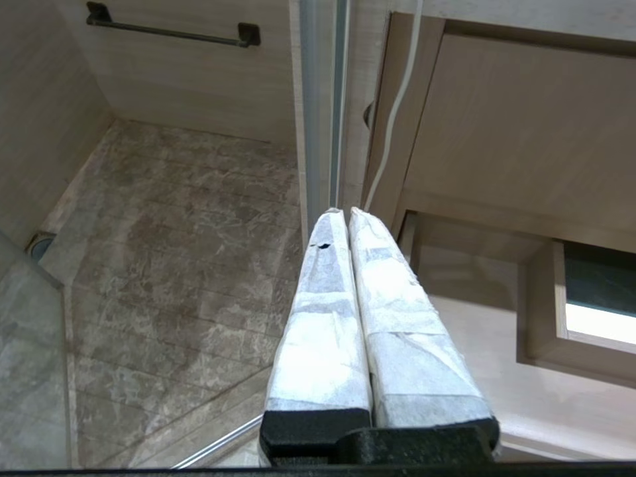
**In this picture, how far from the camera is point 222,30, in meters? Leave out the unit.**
1.019

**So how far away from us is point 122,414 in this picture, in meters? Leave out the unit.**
0.874

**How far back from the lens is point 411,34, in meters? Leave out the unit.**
0.440

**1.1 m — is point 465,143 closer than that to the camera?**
Yep.

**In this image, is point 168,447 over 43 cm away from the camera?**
Yep.

